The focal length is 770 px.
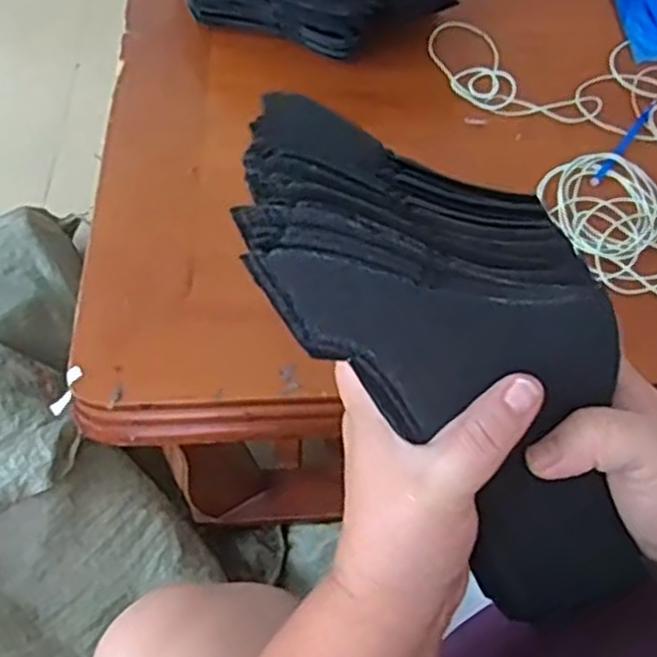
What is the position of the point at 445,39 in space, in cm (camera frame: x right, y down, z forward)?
(10.4, -25.4, 66.5)

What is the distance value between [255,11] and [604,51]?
0.984 ft

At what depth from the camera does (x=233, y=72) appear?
67.3 cm

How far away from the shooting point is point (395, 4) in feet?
1.986

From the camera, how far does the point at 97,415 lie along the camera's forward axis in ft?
1.758

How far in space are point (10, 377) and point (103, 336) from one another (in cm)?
31.5

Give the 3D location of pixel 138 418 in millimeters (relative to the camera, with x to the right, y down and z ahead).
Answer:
(-126, 60, 535)

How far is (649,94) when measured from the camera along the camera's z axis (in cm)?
62.3

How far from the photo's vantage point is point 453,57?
0.657m

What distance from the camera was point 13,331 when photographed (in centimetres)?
83.7

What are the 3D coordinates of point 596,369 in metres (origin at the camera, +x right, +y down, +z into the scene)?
(0.109, 0.016, 0.305)

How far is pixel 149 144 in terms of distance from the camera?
0.633 m

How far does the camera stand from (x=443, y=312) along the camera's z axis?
27.3 cm

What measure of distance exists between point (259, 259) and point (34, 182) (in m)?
1.028

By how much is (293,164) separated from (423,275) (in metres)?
0.063

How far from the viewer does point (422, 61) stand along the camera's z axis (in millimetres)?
658
